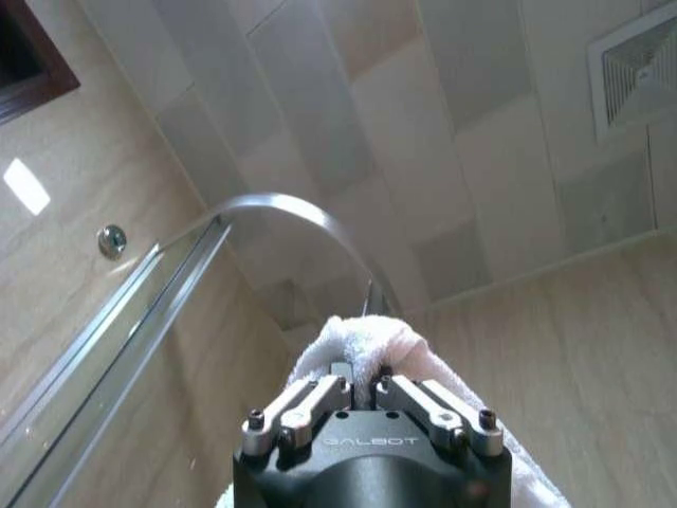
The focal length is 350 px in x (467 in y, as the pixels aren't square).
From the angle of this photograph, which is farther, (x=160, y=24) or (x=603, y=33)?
(x=160, y=24)

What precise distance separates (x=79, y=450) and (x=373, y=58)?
47.85 inches

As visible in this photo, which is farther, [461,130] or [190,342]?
[190,342]

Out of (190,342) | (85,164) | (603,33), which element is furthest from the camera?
(190,342)

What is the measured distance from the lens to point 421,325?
1.684 meters

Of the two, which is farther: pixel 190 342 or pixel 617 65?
pixel 190 342

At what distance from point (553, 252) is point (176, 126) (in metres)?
1.723

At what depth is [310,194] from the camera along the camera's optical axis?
1569mm

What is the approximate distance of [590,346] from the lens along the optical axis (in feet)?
4.027

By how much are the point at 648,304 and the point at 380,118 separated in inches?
43.09

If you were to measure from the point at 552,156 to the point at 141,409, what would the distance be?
170.4 cm

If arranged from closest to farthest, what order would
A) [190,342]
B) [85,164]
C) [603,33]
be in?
1. [603,33]
2. [85,164]
3. [190,342]

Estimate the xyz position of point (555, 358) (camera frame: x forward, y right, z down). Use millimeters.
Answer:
(1267, 792, 279)

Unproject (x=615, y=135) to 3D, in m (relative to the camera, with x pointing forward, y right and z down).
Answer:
(1.231, 0.981, -0.327)

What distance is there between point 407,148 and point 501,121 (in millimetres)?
354

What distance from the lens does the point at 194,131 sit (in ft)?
5.126

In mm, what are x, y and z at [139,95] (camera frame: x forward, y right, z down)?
(1537, -911, -545)

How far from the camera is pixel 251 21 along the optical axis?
1.311m

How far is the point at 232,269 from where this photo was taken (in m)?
1.816

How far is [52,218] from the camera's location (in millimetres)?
1158

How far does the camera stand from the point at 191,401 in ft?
4.789

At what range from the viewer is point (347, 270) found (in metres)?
1.710

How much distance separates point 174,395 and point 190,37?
108.9 centimetres
